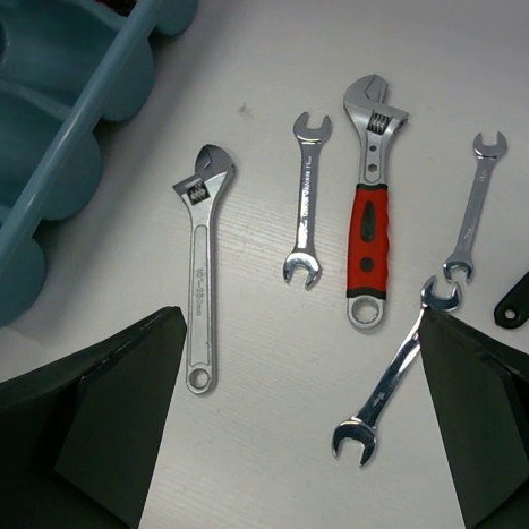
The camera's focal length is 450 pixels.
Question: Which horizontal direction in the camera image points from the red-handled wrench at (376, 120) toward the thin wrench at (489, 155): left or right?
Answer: Right.

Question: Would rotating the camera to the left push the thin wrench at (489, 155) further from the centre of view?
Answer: Yes.

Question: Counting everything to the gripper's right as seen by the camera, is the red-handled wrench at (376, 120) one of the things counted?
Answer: Yes.

